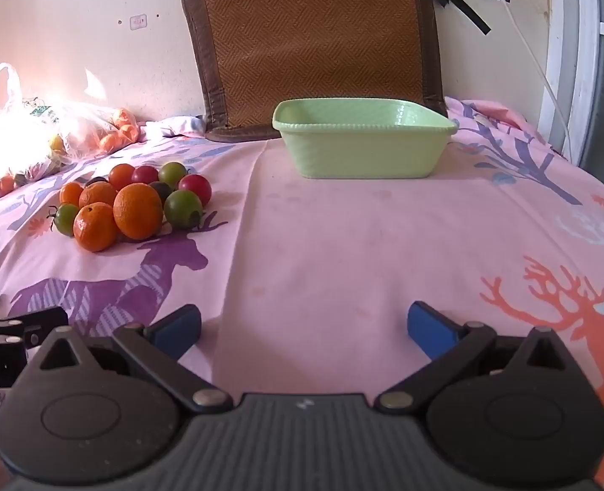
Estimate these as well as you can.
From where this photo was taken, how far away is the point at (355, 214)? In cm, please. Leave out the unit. 22.4
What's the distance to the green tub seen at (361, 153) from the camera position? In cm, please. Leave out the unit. 25.1
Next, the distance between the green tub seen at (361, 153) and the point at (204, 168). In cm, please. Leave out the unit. 15.8
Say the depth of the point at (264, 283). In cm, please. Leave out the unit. 17.0
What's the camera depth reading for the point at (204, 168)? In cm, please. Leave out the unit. 30.3
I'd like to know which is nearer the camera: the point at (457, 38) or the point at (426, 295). point at (426, 295)
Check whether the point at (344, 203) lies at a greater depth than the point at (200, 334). yep
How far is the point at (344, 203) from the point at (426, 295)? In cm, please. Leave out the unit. 10.5
